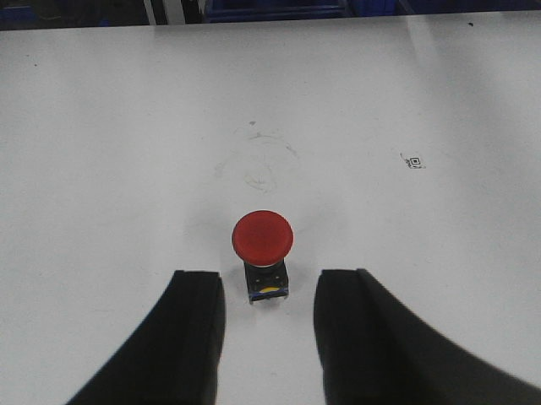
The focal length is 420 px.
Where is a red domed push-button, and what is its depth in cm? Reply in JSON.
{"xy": [262, 234], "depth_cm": 26.4}
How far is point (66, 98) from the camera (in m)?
0.441
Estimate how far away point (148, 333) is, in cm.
8.4
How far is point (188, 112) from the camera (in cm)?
42.8
